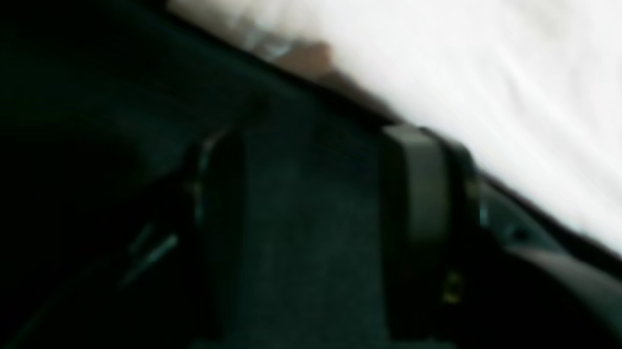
Query: Along the viewing direction, how far away is the surface at <265, 345>? Reply in plain English.
Result: The surface at <265, 345> appears at a camera distance of 15.8 cm.
Query: How far apart are the surface at <14, 125> and the surface at <254, 72> in real space, point to point? Reply in plain English.
Result: The distance of the surface at <14, 125> from the surface at <254, 72> is about 7.3 cm.
Query: What's the camera's distance to the surface at <169, 2>? Reply in plain English.
Result: The range from the camera to the surface at <169, 2> is 16.3 cm.
Query: How far back from the surface at <14, 125> is the surface at <275, 50> along the optical axis? Reply in plain English.
Result: The depth gap between the surface at <14, 125> and the farther surface at <275, 50> is 3.4 cm.
Query: Please estimate how far the surface at <275, 50> lies from the surface at <217, 118>. Reply in plain English.
Result: Measured point to point, the surface at <275, 50> and the surface at <217, 118> are 3.3 cm apart.
Query: how far apart the surface at <169, 2> and the surface at <566, 83>
Reply in plain English.
Result: The surface at <566, 83> lies at a distance from the surface at <169, 2> of about 17.7 cm.
